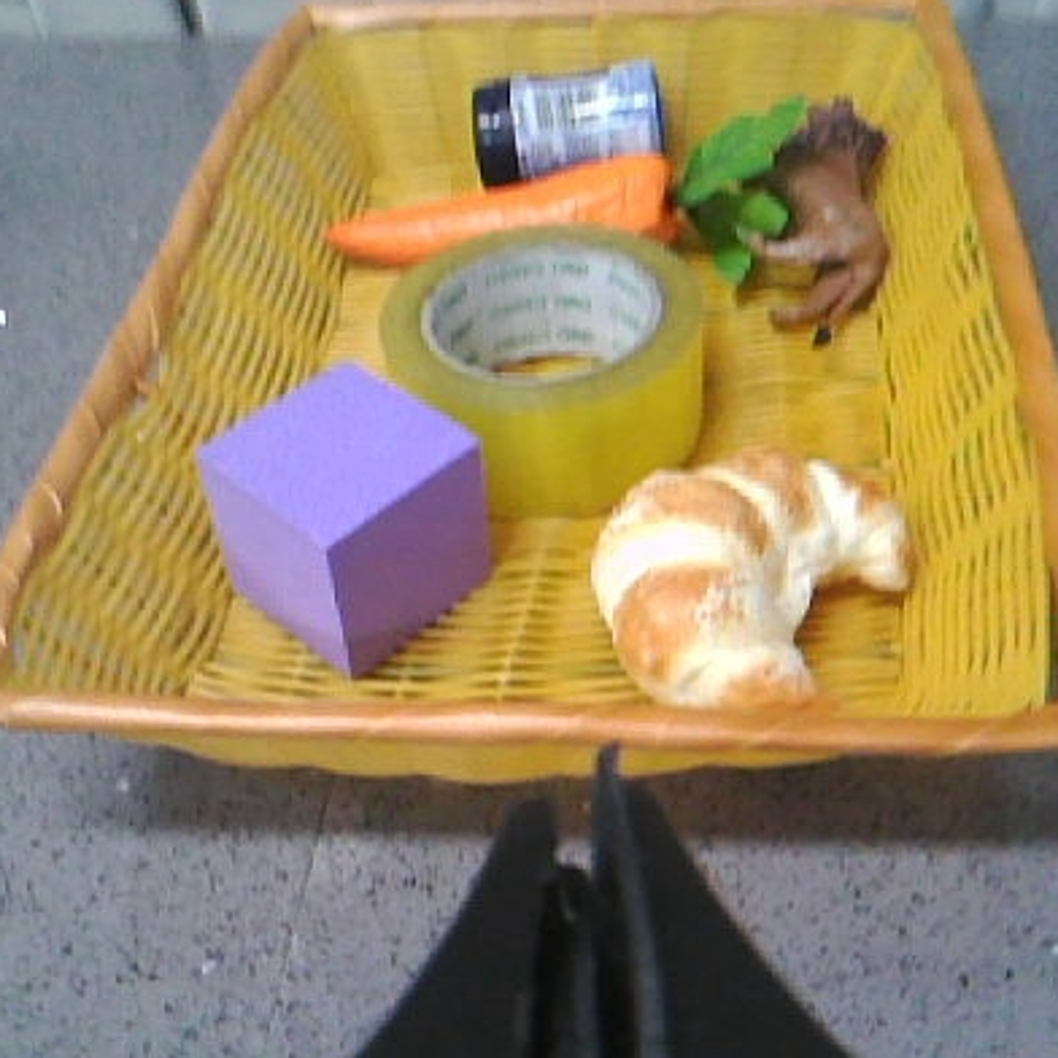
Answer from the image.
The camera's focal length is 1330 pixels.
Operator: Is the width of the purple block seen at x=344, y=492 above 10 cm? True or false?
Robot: False.
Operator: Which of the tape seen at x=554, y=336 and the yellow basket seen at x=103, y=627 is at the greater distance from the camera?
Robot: The tape lies farther out.
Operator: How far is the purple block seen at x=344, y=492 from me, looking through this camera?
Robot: Approximately 36.3 cm.
